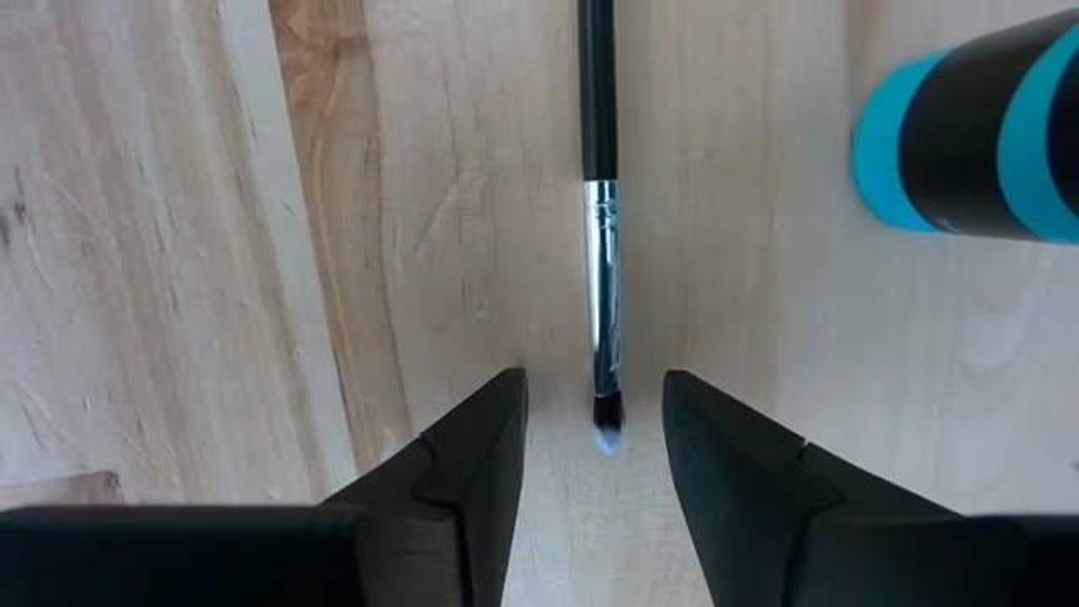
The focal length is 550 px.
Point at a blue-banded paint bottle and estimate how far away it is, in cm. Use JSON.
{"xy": [965, 154], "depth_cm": 8.2}
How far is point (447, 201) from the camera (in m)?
0.098
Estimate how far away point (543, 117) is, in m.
0.096
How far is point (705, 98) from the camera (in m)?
0.099
